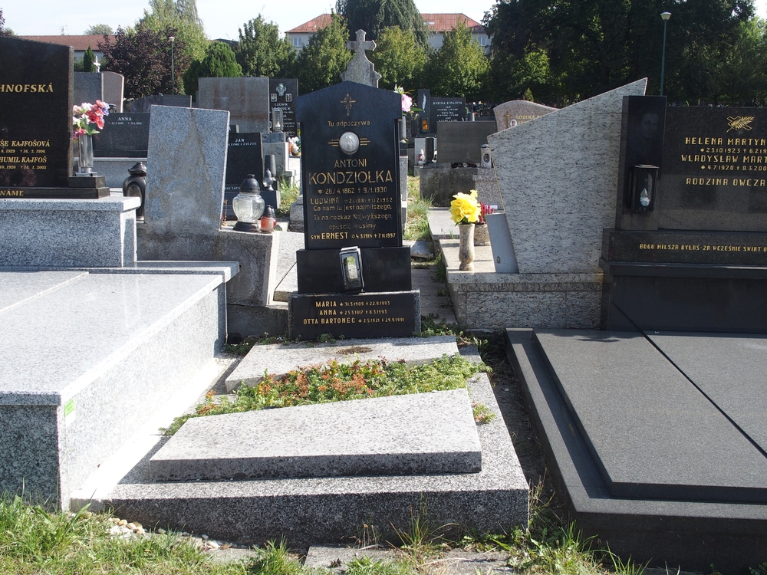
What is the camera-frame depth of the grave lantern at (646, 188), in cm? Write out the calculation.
Edges: (645, 164), (643, 211)
Physical span across the line of sight ≈ 34.0 cm
Span in the image = √((645 - 643)² + (211 - 164)²) = 47 px
Focal length ≈ 690 px
Distance from the camera = focal length × physical span / span in the image = 690 × 34.0 / 47 = 499.1 cm
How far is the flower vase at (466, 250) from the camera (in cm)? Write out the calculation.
Edges: (466, 223), (466, 271)
Physical span across the line of sight ≈ 39.3 cm
Span in the image = 271 - 223 = 48 px
Distance from the camera = focal length × physical span / span in the image = 690 × 39.3 / 48 = 564.9 cm
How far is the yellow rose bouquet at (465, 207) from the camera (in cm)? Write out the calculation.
Edges: (471, 189), (471, 223)
Physical span across the line of sight ≈ 28.5 cm
Span in the image = 223 - 189 = 34 px
Distance from the camera = focal length × physical span / span in the image = 690 × 28.5 / 34 = 578.4 cm
